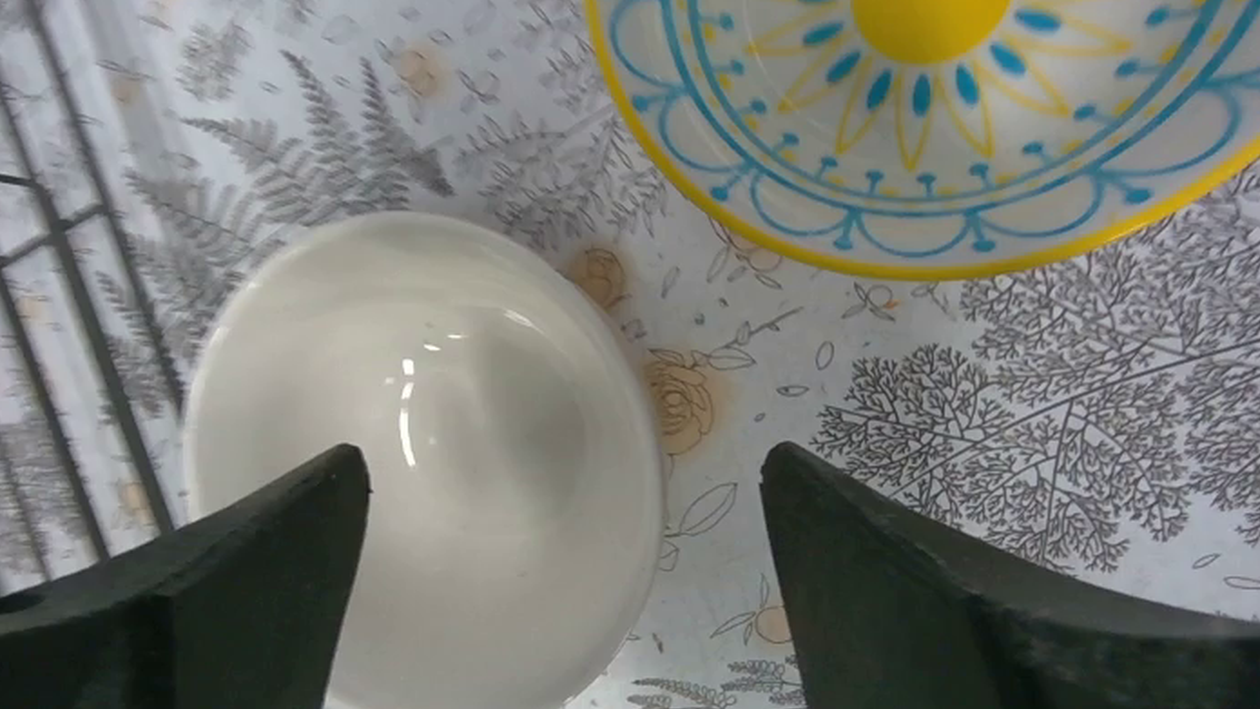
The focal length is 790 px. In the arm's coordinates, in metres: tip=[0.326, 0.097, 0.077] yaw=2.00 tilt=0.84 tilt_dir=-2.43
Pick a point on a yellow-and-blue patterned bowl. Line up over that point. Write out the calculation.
Yellow-and-blue patterned bowl: pixel (936, 98)
Going straight down, the gripper lands at: (640, 413)
Error right in the image ≈ 0.068 m
Error up in the image ≈ 0.072 m
Image right, in the arm's axes = (cos(yaw), sin(yaw)) = (cos(2.00), sin(2.00)) = (-0.416, 0.909)
Image up, in the arm's axes = (-sin(yaw), cos(yaw)) = (-0.909, -0.416)
Move = error right × image right + error up × image up = 0.068 × (-0.416, 0.909) + 0.072 × (-0.909, -0.416) = (-0.094, 0.032) m
Target = tip + move = (0.326, 0.097) + (-0.094, 0.032) = (0.232, 0.129) m
Distance to move = √((-0.094)² + 0.032²) = 0.099 m
Already lined up (within 0.02 m)? 0.099 ≥ 0.02, so no
